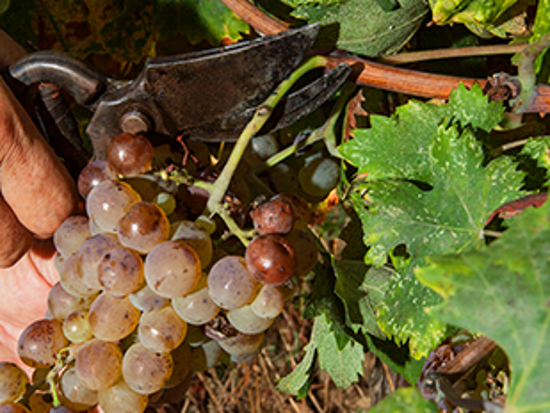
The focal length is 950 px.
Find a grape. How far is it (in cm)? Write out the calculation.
Position in the image: (173, 269)
Endpoints: (162, 296), (182, 241)
Apparent size = sqrt((182 - 162)^2 + (296 - 241)^2) = 59 px
Physical size ≈ 2.0 cm
Depth = focal length * physical size / apparent size = 950 * 2.0 / 59 = 32.2 cm
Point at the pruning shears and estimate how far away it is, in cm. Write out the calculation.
Position in the image: (175, 93)
Endpoints: (29, 104), (349, 72)
Apparent size = sqrt((349 - 29)^2 + (104 - 72)^2) = 322 px
Physical size ≈ 11.9 cm
Depth = focal length * physical size / apparent size = 950 * 11.9 / 322 = 35.1 cm
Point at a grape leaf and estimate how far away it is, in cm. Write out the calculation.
Position in the image: (426, 202)
Endpoints: (401, 340), (461, 88)
Apparent size = sqrt((461 - 401)^2 + (340 - 88)^2) = 259 px
Physical size ≈ 8.8 cm
Depth = focal length * physical size / apparent size = 950 * 8.8 / 259 = 32.3 cm
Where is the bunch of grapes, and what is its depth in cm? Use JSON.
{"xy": [137, 305], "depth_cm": 33.7}
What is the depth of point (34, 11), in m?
0.484
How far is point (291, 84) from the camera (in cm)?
34.2
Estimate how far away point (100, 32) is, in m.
0.481
